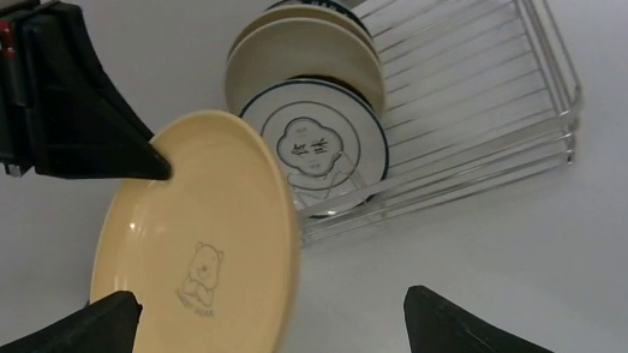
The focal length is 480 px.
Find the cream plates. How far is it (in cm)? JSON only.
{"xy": [303, 53], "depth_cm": 55.6}
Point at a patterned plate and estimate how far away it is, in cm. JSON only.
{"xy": [317, 143], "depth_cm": 54.1}
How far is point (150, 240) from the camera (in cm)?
34.2
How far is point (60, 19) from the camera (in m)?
0.28
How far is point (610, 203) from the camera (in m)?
0.42
